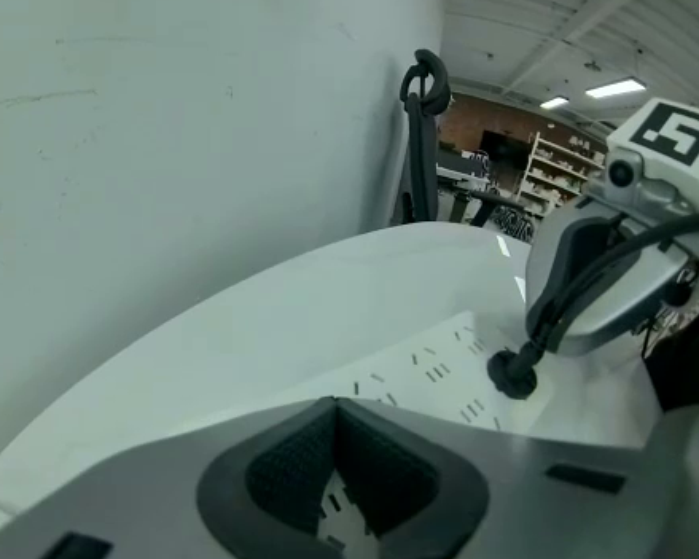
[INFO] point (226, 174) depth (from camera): 22.7 centimetres
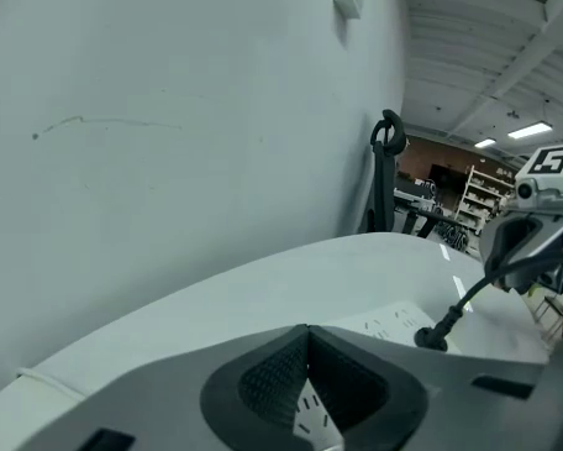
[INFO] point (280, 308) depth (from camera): 21.4 centimetres
